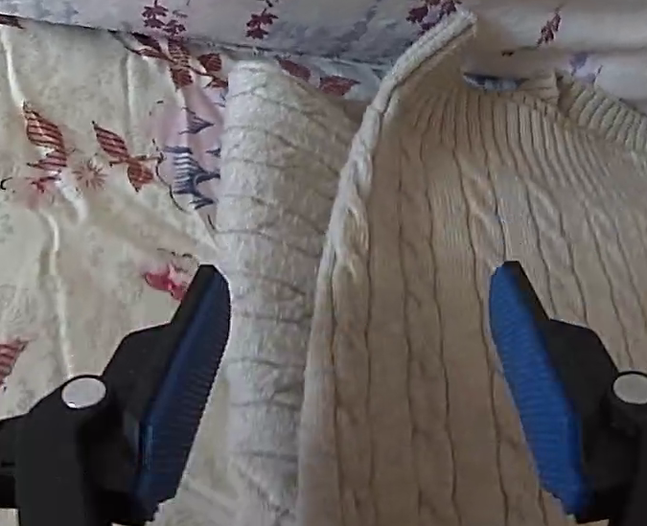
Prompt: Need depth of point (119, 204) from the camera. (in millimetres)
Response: 176 millimetres

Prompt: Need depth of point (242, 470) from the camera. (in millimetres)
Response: 133 millimetres

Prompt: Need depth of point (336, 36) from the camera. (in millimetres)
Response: 216 millimetres

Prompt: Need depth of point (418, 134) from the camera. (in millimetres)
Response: 210 millimetres

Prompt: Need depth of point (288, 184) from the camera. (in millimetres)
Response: 174 millimetres

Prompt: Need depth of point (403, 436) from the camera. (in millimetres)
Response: 151 millimetres

